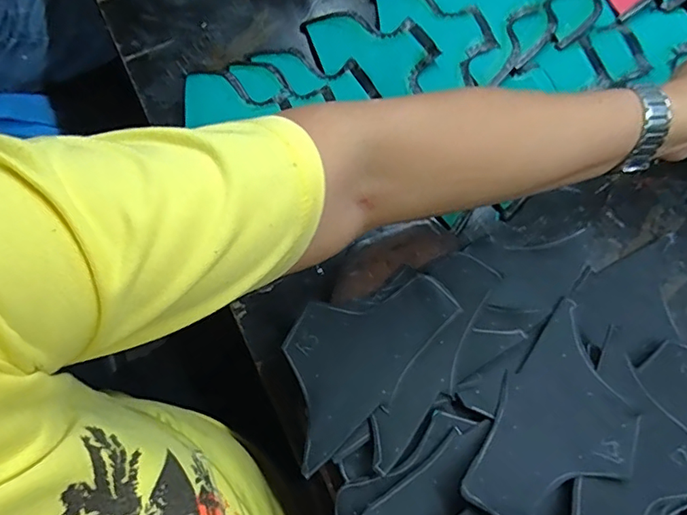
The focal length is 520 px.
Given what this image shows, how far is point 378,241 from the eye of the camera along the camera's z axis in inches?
15.81

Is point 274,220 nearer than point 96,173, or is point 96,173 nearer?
point 96,173

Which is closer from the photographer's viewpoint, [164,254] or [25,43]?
[164,254]

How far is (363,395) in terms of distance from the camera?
33.5 centimetres

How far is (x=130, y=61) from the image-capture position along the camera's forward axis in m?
0.478

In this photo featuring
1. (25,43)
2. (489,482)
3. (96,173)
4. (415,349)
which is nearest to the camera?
(96,173)

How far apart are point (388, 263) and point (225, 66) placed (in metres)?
0.248

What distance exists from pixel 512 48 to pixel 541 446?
313mm

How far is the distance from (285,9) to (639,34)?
0.318 metres

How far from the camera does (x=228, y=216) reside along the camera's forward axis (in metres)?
0.210

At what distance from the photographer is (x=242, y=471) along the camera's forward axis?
39.4 centimetres

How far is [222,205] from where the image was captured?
0.686 feet

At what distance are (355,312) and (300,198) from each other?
0.446ft

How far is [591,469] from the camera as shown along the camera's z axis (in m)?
0.319

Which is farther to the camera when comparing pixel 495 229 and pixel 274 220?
pixel 495 229

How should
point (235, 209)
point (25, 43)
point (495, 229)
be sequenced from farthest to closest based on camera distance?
point (25, 43), point (495, 229), point (235, 209)

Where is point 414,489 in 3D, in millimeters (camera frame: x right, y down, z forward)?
(42, 139, 314)

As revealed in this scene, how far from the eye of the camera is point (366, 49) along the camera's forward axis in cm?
45.7

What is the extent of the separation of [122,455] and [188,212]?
0.105 metres

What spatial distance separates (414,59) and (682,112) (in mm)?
200

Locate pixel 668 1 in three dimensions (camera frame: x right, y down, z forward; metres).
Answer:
(0.281, -0.223, 0.464)

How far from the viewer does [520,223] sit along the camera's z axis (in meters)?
0.423

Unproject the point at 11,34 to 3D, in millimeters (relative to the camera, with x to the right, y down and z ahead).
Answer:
(-434, -292, 653)
